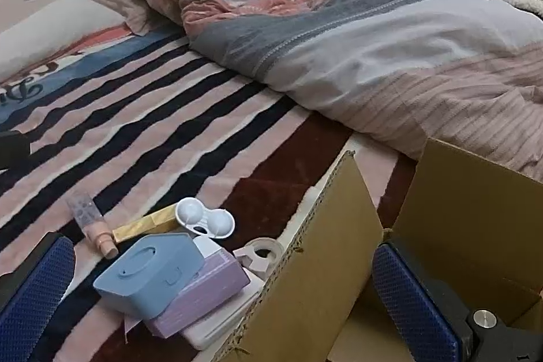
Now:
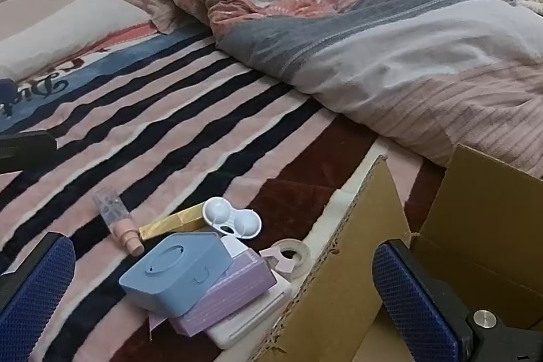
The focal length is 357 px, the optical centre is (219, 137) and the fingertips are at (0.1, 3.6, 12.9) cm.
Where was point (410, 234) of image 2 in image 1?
[382, 230]
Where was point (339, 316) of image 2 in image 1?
[307, 316]
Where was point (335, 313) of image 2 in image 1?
[303, 313]
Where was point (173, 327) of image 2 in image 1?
[148, 328]
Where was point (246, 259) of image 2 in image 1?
[219, 259]
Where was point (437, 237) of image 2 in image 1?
[411, 232]
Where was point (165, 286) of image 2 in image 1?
[137, 288]
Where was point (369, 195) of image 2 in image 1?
[336, 192]
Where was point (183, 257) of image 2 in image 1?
[155, 259]
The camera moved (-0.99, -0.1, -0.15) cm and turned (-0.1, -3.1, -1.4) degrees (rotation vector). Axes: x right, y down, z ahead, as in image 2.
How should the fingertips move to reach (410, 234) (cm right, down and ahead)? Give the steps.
Same point in image 1: (382, 230)
Lens distortion: too large to triangulate
Estimated depth ≈ 21.1 cm
Right of the camera ≈ 13.0 cm
Down from the camera ≈ 6.6 cm
From the fingertips = (right, down, depth) − fingertips = (13.0, 6.6, 21.1) − (0.1, 3.6, 12.9) = (12.9, 3.0, 8.2) cm
Between the fingers? no
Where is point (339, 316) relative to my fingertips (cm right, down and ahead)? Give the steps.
Same point in image 1: (307, 316)
Lens distortion: too large to triangulate
Estimated depth ≈ 14.9 cm
Right of the camera ≈ 5.8 cm
Down from the camera ≈ 8.6 cm
From the fingertips = (right, down, depth) − fingertips = (5.8, 8.6, 14.9) − (0.1, 3.6, 12.9) = (5.7, 5.0, 2.0) cm
Between the fingers? no
